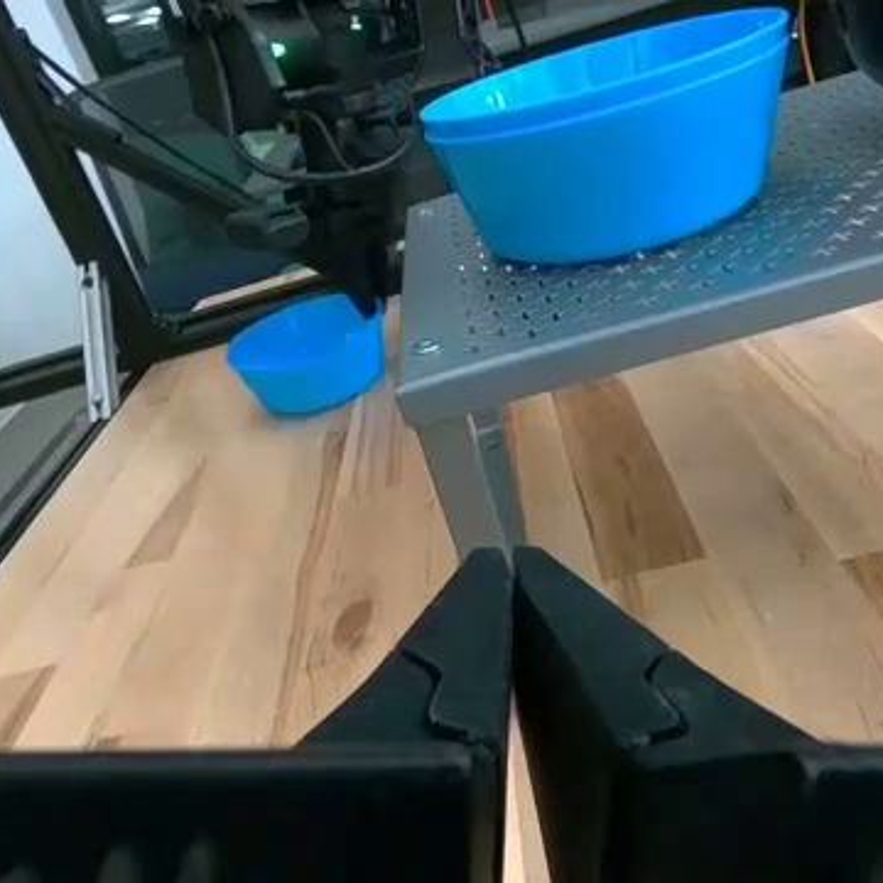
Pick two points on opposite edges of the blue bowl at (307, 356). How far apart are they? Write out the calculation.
Actual size ≈ 10.3 cm
Edges: (249, 384), (381, 324)
Size in pixels = sqrt((381 - 249)^2 + (384 - 324)^2) = 145 px
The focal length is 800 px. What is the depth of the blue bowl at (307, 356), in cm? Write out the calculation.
Depth = focal length * actual size / size in pixels = 800 * 10.3 / 145 = 56.8 cm
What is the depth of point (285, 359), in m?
0.608
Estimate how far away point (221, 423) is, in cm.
60.6
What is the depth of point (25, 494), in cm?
58.7
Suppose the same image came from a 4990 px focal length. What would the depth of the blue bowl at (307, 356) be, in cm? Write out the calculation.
Depth = focal length * actual size / size in pixels = 4990 * 10.3 / 145 = 354.5 cm
